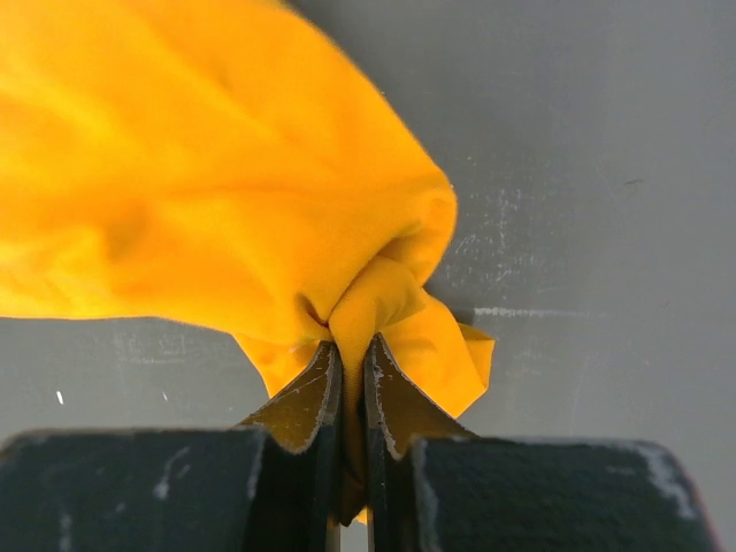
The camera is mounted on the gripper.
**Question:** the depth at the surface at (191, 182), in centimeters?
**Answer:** 18.3

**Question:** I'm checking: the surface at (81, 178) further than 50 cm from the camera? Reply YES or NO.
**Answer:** NO

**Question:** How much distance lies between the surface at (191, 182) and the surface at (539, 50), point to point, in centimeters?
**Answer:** 16.0

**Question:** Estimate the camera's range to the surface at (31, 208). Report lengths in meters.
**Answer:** 0.196

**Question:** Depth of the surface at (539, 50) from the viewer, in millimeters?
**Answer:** 196

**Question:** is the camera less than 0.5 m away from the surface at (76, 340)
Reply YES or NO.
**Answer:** YES

